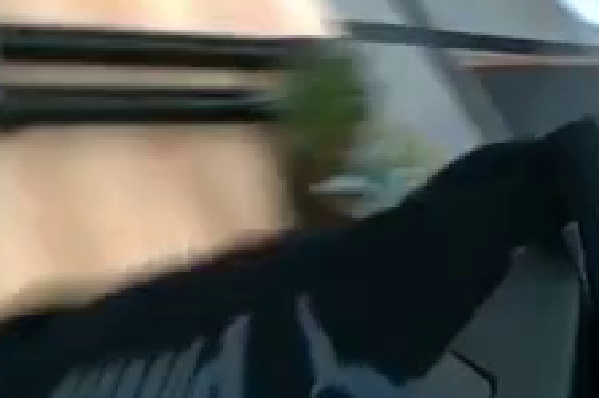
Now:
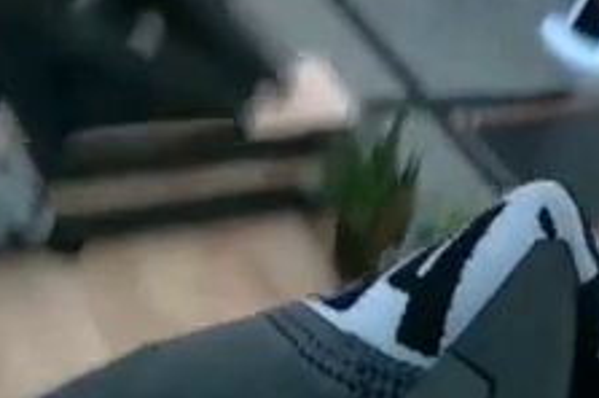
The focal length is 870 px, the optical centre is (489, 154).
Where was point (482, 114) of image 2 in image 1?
[477, 54]
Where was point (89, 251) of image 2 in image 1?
[24, 136]
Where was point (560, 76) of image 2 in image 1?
[566, 28]
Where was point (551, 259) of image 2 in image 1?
on the gripper
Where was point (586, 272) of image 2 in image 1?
on the gripper
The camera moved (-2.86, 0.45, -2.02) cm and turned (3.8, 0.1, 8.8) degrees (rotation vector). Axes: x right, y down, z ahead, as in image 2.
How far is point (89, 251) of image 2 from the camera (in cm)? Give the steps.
In image 1: (24, 136)
Lens distortion: small
Corrected for the turn = (24, 136) rotated by (-3.8, -0.1, -8.8) degrees = (28, 265)
Disparity in x = 28 − 89 = -61 px
Pixels from centre = 28 − 489 = -461 px
Depth = (focal length × move right − pixels from centre × move ahead) / disparity = (870 × (-2.86) − (-461) × (-2.02)) / (-61) = (-2488.2 − 931.22) / (-61) = -3419.42 / (-61) = 56.1 cm
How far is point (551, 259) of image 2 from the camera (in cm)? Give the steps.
In image 1: it moves with the camera, so can't triangulate
Depth ≈ 10.0 cm
